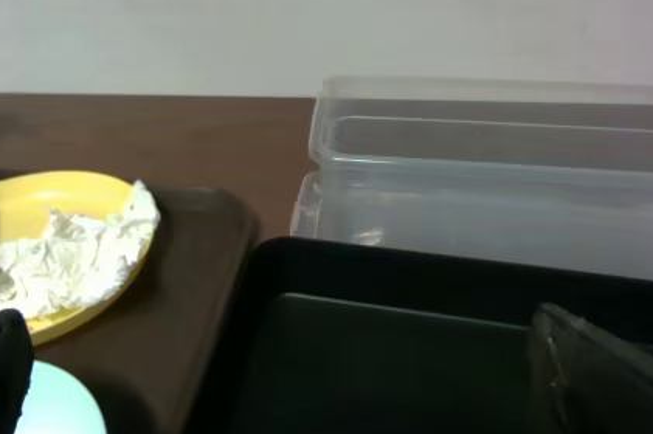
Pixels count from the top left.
[request] Must the jaws be moved left so they line up with the plate located at (13, 202)?
[1] No
[2] Yes
[reply] [2] Yes
[request] Please estimate how far the light blue bowl located at (61, 420) lies ahead of the gripper tips along its pointing axis.
[1] 18.9 cm
[2] 8.9 cm
[reply] [2] 8.9 cm
[request] Quick check: fingertips to the plate located at (13, 202), along the approach axis, how far?
[1] 29.0 cm
[2] 16.6 cm
[reply] [1] 29.0 cm
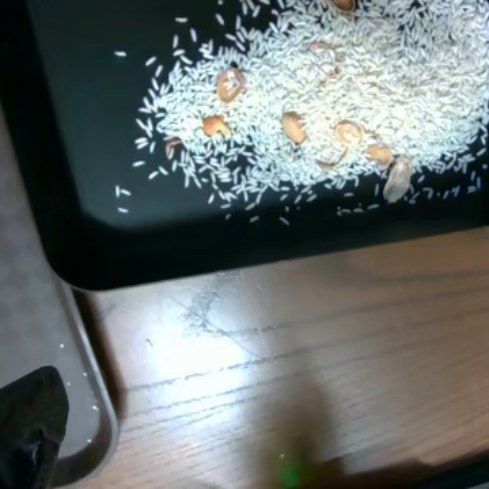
[request] Must the jaws be moved left so they line up with the black tray located at (71, 88)?
[1] No
[2] Yes
[reply] [2] Yes
[request] Please estimate how far the black tray located at (71, 88) lies ahead of the gripper tips along its pointing axis.
[1] 18.2 cm
[2] 36.7 cm
[3] 25.9 cm
[4] 12.8 cm
[reply] [1] 18.2 cm
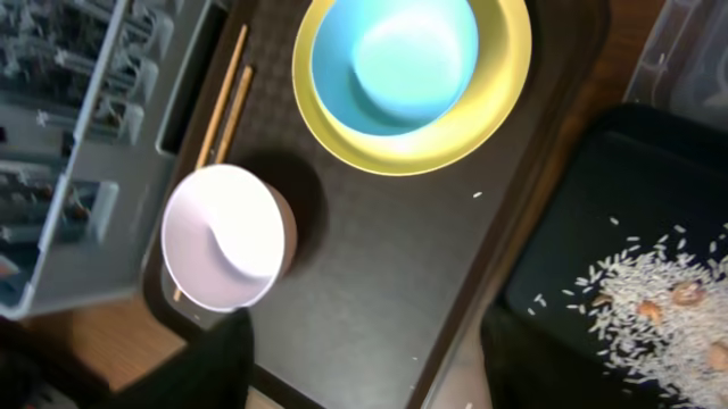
[request] Must the jaws be moved left so they line up with the white bowl located at (229, 222)?
[1] Yes
[2] No
[reply] [1] Yes
[request] Please estimate how far the light blue bowl located at (395, 46) lies ahead of the gripper tips along its pointing axis.
[1] 12.7 cm
[2] 25.5 cm
[3] 51.2 cm
[4] 6.3 cm
[reply] [2] 25.5 cm
